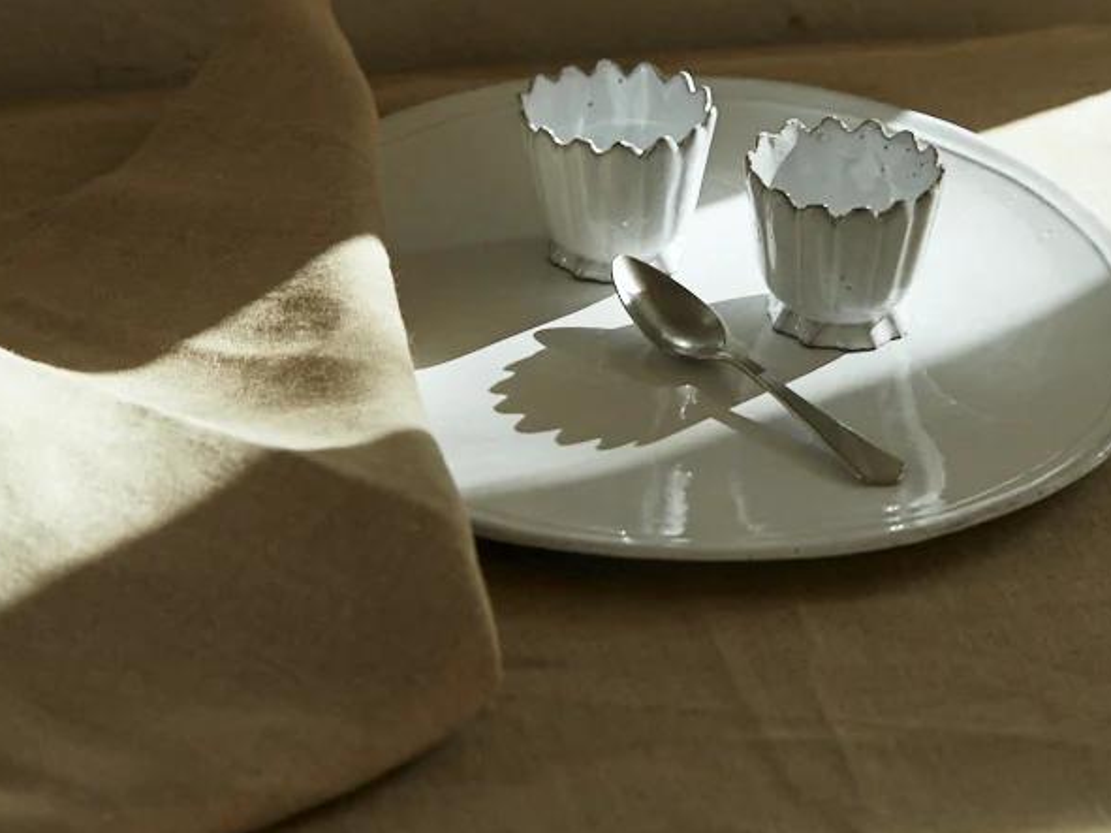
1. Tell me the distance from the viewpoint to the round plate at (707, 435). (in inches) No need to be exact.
44in
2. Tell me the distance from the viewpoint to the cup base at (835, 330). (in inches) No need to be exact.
46in
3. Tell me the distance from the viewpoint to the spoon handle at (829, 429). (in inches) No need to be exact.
44in
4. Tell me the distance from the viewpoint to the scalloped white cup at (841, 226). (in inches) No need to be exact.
45in
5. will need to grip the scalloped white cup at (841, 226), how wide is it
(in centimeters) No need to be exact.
6cm
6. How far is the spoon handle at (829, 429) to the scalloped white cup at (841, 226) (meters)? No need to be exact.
0.08m
